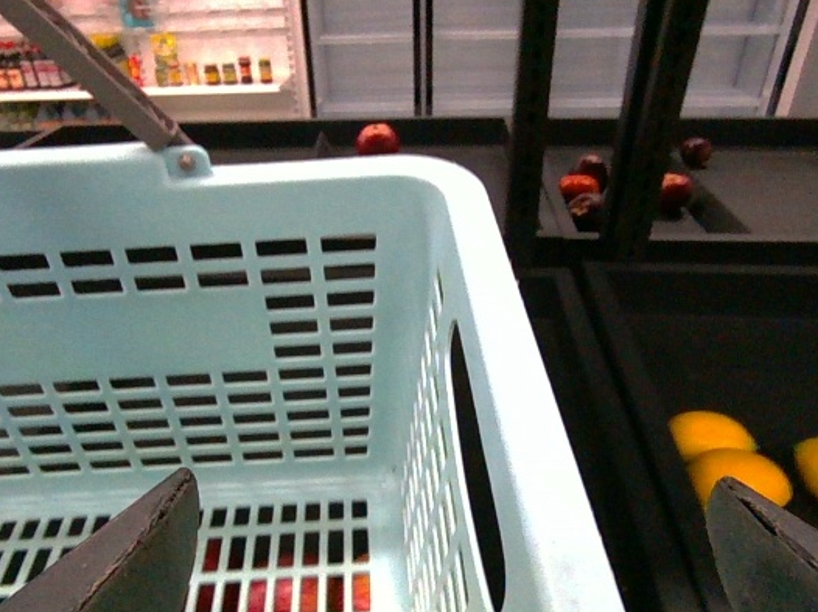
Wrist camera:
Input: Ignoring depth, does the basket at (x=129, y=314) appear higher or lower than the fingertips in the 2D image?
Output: In the 2D image, the basket at (x=129, y=314) appears higher than the fingertips.
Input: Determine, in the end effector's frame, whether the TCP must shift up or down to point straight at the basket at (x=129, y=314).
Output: You'd move down.
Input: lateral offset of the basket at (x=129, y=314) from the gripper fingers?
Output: My estimate is 13.4 centimeters to the left.
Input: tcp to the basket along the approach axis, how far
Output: 17.9 centimeters in the pointing direction.
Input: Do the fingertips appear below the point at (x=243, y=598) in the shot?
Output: No.
